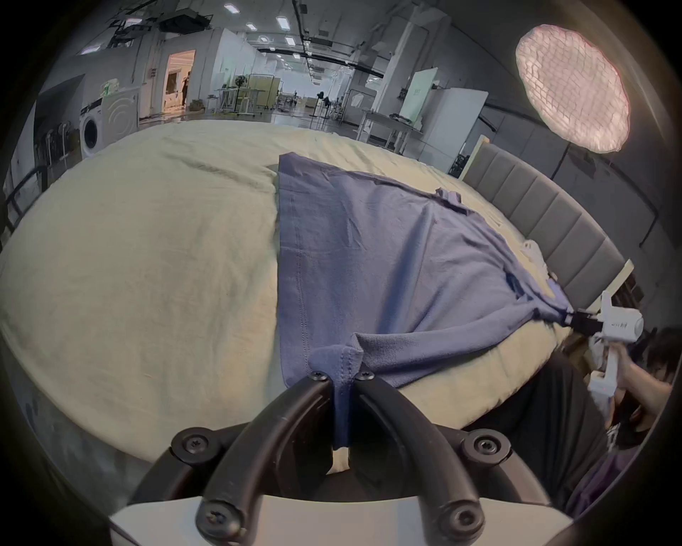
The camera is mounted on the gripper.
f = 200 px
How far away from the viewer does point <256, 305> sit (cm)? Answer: It's about 15.3 cm away.
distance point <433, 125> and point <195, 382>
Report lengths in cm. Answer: About 418.5 cm apart.
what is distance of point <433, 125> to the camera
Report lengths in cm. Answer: Maybe 274.4 cm.
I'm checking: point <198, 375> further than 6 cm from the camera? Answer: yes
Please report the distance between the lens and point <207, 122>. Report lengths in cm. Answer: Somewhere near 62.4 cm.
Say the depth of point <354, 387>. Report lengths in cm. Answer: 8.4 cm or so.
